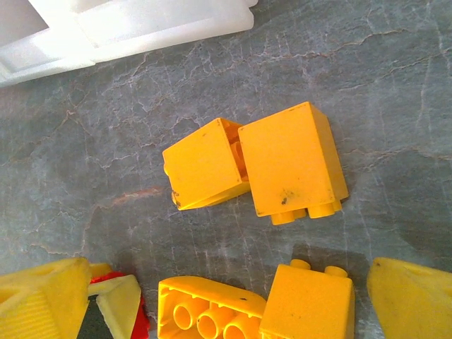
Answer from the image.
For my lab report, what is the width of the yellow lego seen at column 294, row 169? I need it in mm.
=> About 40 mm.
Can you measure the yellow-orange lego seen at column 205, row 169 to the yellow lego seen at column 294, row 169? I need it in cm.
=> About 4.2 cm.
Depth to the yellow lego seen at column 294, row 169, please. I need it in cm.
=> About 10.4 cm.
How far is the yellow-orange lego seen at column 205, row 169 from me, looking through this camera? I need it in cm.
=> About 12.6 cm.
